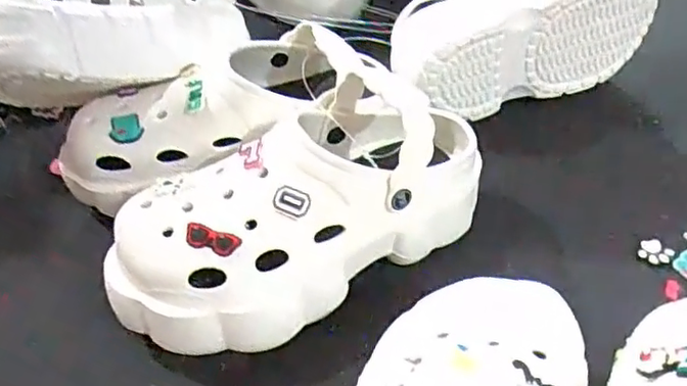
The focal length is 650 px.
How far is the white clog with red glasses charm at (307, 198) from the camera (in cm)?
43.6
